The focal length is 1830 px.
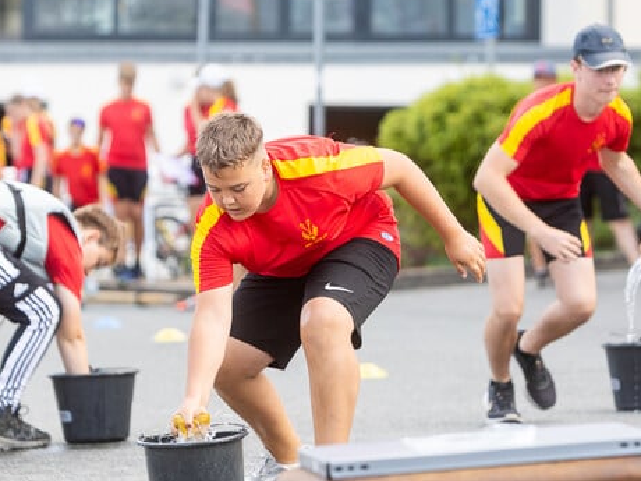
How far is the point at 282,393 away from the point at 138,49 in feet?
45.6

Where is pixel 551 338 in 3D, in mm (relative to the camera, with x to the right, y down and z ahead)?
(1139, 482, 9028)

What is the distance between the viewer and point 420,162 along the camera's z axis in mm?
18498

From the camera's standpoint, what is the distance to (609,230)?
19133mm

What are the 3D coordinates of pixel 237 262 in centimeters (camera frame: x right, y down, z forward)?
(-28, 8, 625)

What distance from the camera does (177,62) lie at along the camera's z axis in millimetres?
23574

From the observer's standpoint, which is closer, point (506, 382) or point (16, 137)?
point (506, 382)

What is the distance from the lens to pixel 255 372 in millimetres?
6573

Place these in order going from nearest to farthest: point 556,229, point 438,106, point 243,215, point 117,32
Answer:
point 243,215
point 556,229
point 438,106
point 117,32

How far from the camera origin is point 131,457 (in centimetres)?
810

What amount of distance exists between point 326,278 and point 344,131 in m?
18.8

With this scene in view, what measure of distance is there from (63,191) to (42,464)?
1230 cm

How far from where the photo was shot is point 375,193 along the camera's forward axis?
21.2 ft

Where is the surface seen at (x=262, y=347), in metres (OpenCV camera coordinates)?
(-0.21, 0.38, 6.55)

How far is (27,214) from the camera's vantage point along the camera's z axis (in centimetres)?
834

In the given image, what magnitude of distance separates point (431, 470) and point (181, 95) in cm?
1944

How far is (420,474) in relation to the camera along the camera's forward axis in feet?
13.9

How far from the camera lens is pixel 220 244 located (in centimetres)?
597

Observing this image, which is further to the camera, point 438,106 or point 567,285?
point 438,106

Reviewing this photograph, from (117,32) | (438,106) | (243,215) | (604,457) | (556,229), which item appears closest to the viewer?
(604,457)

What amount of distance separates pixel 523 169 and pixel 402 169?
103 inches

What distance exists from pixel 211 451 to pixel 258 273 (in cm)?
80

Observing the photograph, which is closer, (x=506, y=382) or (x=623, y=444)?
(x=623, y=444)
